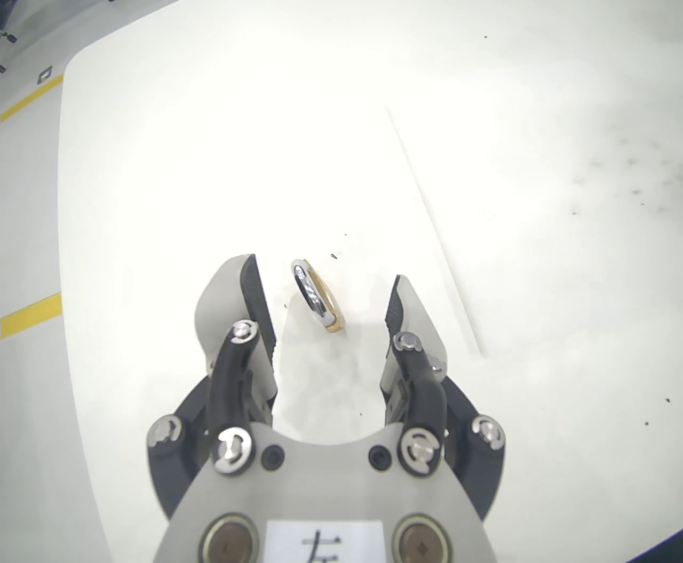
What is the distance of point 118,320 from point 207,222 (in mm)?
115

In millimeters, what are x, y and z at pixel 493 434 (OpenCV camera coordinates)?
(50, 47, 75)

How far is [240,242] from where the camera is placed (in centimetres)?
20.3

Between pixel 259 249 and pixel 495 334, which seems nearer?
pixel 495 334

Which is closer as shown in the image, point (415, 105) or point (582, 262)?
point (582, 262)

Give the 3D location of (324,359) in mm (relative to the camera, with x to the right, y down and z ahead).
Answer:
(-5, 55, 180)

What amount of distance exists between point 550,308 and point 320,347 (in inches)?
6.20

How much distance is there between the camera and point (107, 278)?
0.218 m

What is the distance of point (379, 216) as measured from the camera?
19.0 cm

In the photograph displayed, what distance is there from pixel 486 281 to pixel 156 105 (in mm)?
335

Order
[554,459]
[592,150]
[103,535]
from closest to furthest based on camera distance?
1. [554,459]
2. [592,150]
3. [103,535]

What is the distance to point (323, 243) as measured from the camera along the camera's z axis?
193 millimetres

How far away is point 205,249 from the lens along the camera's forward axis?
8.12 inches

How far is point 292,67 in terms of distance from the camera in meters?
0.223

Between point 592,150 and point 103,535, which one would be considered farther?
point 103,535

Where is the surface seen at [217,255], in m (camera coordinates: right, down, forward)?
(-0.092, -0.021, 0.204)

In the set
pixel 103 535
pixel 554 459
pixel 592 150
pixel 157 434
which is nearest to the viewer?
pixel 157 434

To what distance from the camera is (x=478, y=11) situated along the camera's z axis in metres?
0.208

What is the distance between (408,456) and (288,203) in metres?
0.183

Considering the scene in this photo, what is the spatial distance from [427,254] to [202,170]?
20.0 centimetres

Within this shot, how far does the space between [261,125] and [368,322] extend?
7.49 inches

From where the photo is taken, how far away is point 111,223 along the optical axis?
0.225 metres

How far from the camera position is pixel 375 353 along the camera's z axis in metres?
0.175
